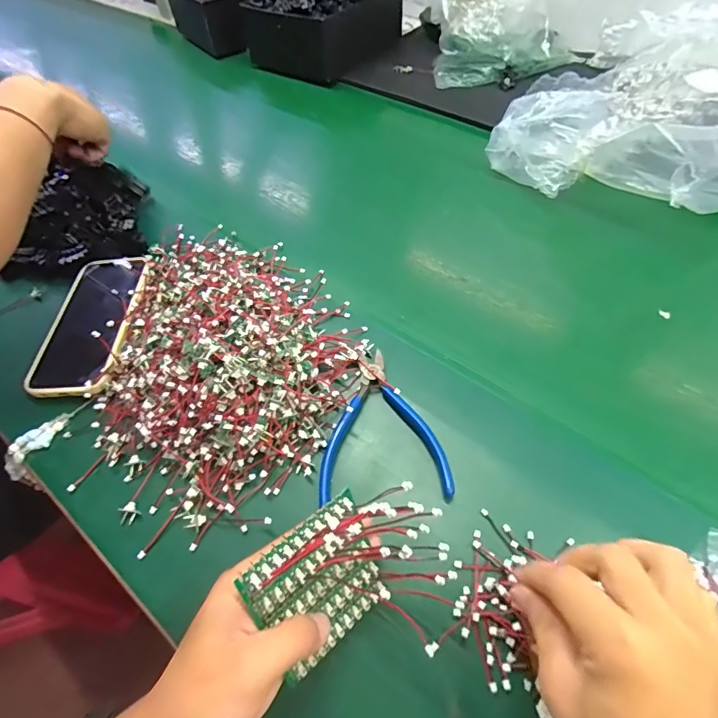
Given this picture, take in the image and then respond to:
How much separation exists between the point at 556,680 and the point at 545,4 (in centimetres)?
96.5

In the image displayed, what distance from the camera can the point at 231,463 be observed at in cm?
35.4

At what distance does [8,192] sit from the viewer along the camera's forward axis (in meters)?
0.382

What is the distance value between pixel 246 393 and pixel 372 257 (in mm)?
1276

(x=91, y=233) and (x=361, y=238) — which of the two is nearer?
(x=91, y=233)

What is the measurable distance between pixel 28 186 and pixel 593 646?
1.746 ft

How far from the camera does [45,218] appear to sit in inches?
20.36

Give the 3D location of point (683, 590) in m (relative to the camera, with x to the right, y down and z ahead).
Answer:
(0.153, 0.109, 0.211)

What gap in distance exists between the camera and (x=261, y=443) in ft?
1.192

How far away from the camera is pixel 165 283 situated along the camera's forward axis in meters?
0.466

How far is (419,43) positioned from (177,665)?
106.8 cm

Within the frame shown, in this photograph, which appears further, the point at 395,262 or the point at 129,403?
the point at 395,262

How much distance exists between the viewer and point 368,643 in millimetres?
303

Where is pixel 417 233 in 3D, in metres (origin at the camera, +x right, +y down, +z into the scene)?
(0.195, -0.419, 1.495)

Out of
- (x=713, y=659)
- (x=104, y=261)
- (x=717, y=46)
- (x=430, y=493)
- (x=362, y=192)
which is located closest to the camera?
(x=713, y=659)

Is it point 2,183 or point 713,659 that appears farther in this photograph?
point 2,183

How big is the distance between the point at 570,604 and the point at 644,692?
41 mm

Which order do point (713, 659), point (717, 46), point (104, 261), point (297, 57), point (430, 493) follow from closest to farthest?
point (713, 659) < point (430, 493) < point (104, 261) < point (717, 46) < point (297, 57)

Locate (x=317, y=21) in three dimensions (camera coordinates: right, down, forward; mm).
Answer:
(-67, -539, 716)

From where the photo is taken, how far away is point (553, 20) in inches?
30.74

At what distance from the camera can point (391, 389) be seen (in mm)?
388

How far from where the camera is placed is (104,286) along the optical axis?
1.615 ft

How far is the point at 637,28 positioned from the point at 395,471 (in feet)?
2.306
